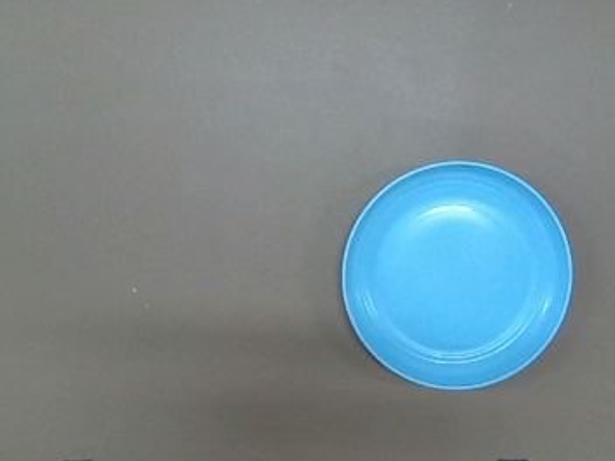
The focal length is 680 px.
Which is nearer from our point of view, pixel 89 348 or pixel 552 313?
pixel 552 313

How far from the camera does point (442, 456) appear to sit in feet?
2.002

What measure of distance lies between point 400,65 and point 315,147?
4.10 inches

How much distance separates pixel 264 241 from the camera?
606 millimetres

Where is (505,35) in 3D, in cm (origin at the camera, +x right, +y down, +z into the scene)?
(17.5, -17.1, 58.4)

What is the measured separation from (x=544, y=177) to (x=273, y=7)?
0.282m

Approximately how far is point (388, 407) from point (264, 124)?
0.907 ft

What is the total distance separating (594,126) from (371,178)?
20.4cm

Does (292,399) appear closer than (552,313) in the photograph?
No

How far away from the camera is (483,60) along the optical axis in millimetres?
587

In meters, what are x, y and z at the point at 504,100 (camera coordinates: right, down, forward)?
(0.174, -0.115, 0.588)

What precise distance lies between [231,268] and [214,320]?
50 millimetres

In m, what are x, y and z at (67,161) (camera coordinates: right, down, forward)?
(-0.213, -0.061, 0.610)

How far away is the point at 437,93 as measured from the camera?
0.591 metres

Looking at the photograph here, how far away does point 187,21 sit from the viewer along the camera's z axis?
0.596 meters

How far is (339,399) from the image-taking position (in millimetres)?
611

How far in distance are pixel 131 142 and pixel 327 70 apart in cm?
18.4

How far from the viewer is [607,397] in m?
0.600

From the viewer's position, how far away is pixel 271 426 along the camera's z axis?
0.616 m

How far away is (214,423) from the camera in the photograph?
61.8 cm
